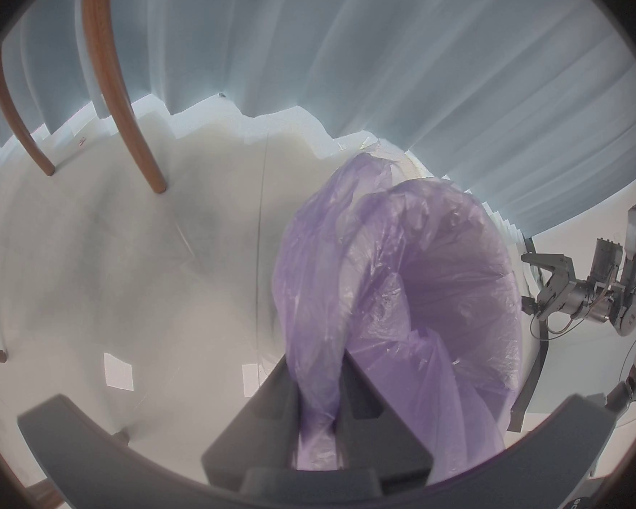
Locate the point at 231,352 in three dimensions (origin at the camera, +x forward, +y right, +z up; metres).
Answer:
(0.238, -0.125, -0.143)

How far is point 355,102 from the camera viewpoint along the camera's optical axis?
1.049ft

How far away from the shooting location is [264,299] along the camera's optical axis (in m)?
0.281

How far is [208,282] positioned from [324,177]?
320mm

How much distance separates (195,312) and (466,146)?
0.794 m

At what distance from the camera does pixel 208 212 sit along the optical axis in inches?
11.13

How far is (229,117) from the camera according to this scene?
0.355 m

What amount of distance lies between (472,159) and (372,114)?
17.04 inches

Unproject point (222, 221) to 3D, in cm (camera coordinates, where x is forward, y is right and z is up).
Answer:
(28.9, -16.0, 5.6)

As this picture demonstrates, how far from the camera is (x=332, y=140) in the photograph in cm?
46.3

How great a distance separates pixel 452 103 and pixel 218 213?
1.841 feet

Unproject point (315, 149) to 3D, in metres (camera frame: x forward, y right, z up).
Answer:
(0.427, -0.004, 0.262)

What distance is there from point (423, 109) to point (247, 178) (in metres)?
0.461

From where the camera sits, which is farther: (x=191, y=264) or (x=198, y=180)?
(x=198, y=180)

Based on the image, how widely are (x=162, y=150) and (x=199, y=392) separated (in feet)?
1.438

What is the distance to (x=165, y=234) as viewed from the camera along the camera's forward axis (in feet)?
0.799

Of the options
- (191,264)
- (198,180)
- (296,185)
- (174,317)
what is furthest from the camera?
(296,185)

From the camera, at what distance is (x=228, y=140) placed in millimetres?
338

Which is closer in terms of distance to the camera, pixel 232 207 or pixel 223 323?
pixel 223 323

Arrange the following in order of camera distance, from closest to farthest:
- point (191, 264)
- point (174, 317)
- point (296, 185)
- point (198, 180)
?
point (174, 317), point (191, 264), point (198, 180), point (296, 185)

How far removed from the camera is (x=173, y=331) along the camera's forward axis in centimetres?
21.3

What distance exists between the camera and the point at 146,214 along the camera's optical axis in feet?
0.773

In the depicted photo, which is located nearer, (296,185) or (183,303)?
(183,303)
